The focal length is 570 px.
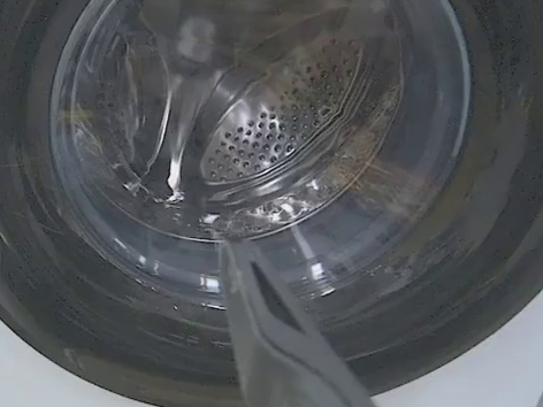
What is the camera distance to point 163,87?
43.9cm

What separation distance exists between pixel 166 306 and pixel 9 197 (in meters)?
0.16

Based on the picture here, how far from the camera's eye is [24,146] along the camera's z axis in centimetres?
39.4

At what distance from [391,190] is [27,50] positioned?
1.034ft

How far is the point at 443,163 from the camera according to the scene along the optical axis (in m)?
0.49

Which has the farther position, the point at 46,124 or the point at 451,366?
the point at 451,366

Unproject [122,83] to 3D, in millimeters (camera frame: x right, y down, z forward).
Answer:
(-114, -93, 425)

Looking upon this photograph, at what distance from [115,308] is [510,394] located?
0.39 m

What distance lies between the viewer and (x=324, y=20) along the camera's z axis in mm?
442

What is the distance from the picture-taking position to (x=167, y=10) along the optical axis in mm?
402

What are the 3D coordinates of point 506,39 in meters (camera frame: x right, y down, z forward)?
(0.149, -0.107, 0.421)

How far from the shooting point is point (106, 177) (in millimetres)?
454

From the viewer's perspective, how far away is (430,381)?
571 millimetres

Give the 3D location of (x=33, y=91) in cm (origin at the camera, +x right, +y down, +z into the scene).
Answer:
(-17.1, -8.3, 38.5)

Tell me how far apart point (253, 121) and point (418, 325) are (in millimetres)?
210

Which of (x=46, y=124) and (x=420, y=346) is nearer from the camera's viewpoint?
(x=46, y=124)

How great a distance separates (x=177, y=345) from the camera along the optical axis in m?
0.47

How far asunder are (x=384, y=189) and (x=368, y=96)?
8.1cm

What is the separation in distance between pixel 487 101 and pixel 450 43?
49 mm

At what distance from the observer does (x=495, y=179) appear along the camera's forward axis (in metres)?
0.46
